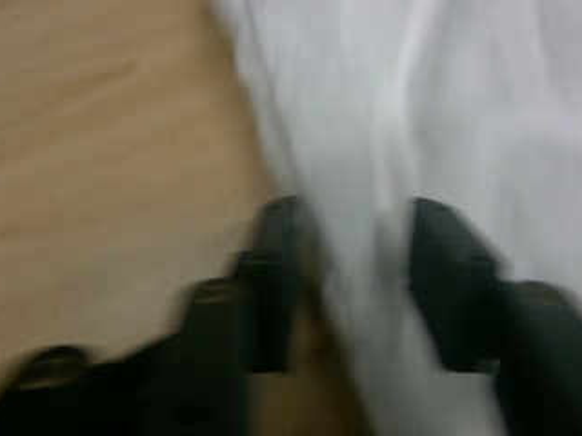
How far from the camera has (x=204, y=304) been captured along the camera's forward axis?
0.230ft

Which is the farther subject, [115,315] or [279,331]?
[115,315]

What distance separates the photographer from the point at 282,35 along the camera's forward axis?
0.153 metres

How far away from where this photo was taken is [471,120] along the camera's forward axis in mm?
134

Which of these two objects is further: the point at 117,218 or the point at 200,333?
the point at 117,218

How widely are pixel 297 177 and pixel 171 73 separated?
0.071 m

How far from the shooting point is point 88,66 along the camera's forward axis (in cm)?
15.9

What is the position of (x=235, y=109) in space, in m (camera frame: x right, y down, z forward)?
(-0.020, -0.039, 0.144)

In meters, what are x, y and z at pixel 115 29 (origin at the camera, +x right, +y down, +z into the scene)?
(-0.072, -0.077, 0.167)

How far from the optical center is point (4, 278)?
0.126 m

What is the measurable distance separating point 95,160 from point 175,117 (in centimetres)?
3.1

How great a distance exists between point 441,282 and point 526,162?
0.072 meters

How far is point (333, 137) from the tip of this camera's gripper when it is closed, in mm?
41

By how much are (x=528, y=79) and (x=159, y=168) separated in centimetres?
13.9

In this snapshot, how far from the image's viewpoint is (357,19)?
0.498 ft

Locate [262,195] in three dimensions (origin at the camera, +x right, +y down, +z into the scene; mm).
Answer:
(-9, -7, 129)

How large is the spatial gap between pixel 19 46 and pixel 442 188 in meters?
0.175

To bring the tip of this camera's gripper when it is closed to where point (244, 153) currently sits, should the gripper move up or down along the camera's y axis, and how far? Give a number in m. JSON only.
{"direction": "up", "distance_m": 0.030}

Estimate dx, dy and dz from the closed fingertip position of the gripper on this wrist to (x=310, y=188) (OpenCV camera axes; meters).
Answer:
(-0.012, -0.017, 0.010)

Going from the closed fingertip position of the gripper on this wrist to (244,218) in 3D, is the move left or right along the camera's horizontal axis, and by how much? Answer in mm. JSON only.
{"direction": "left", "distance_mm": 32}

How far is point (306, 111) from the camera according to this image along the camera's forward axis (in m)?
0.139

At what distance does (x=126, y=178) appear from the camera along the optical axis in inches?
5.37

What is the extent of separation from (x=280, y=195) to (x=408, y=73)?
7.2cm

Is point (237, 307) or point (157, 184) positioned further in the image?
point (157, 184)

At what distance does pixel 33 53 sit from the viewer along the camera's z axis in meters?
0.165
